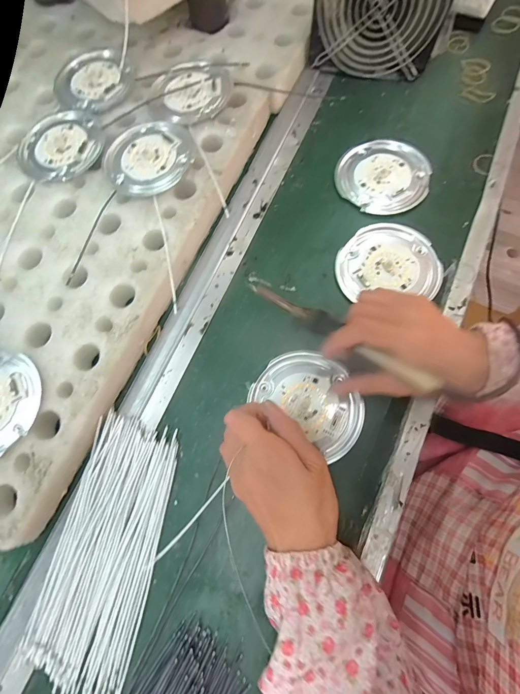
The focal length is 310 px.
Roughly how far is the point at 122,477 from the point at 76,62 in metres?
0.523

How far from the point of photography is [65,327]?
31.5 cm

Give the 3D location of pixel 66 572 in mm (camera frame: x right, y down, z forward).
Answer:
(-166, 193, 269)

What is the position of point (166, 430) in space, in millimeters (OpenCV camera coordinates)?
(-91, 82, 308)

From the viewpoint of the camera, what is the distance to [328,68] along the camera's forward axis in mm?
423

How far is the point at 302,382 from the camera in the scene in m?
0.306

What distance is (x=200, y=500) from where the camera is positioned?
287 mm

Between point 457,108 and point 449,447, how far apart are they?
423mm

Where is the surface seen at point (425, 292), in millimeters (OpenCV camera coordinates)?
(171, -56, 325)

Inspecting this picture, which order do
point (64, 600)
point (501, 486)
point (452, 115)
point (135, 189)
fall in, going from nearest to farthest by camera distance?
point (64, 600) < point (501, 486) < point (135, 189) < point (452, 115)

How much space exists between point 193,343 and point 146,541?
186 millimetres

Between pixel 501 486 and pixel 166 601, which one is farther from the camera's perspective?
pixel 501 486

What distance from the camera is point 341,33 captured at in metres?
0.385

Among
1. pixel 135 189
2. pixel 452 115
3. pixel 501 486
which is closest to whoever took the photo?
pixel 501 486

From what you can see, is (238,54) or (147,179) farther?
(238,54)

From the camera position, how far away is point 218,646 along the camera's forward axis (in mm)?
254

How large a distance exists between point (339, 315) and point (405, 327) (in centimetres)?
10.5

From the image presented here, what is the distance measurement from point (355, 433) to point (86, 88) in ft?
1.730

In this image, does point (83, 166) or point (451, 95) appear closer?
point (83, 166)

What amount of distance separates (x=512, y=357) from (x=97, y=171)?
1.493ft

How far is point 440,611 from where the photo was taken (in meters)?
0.300

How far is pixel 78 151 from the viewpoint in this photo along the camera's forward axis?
0.370m

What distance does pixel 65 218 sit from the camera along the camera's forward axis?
354 millimetres
